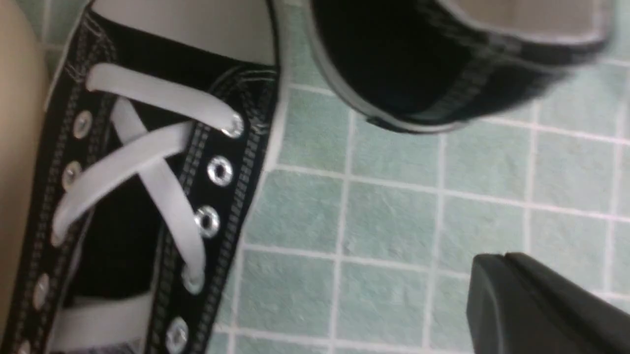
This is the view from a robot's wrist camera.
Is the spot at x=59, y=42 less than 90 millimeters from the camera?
No
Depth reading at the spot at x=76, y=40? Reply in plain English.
It's 174 millimeters away.
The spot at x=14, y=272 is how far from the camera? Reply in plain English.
That's 186 millimeters.
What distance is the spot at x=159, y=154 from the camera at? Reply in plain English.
Roughly 154 millimeters from the viewpoint.
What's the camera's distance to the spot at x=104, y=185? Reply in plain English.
Somewhere near 153 millimeters.
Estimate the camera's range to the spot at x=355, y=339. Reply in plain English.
It's roughly 228 millimeters from the lens.
